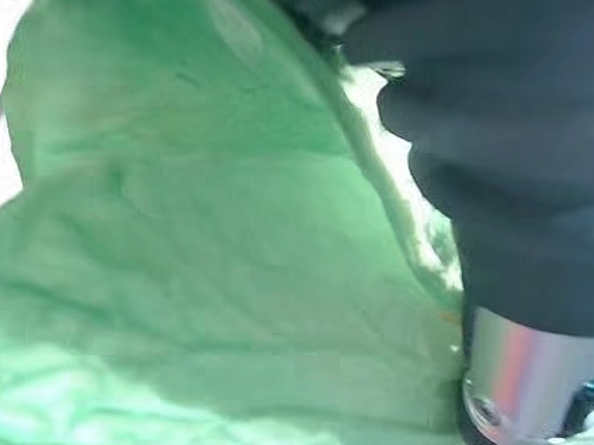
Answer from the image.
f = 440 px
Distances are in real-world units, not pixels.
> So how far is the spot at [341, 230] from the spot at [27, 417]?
0.07 metres
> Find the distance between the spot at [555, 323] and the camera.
0.06 metres
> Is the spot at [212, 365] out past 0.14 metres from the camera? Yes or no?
no
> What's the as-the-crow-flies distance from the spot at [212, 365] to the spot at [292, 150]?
0.04 metres
